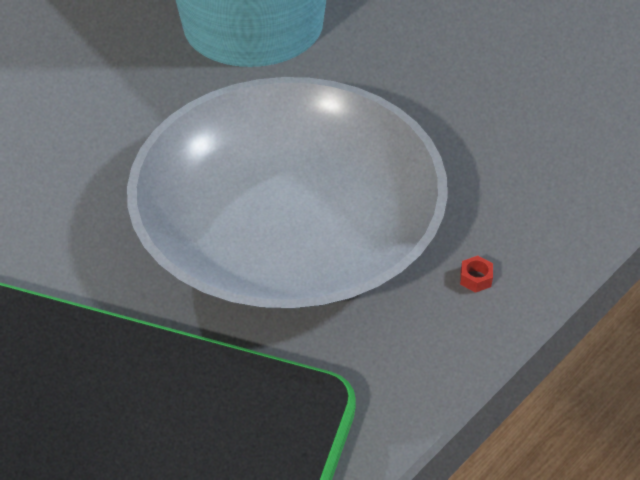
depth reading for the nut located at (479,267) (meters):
0.336
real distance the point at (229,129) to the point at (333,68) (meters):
0.057
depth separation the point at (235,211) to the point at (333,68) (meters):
0.053
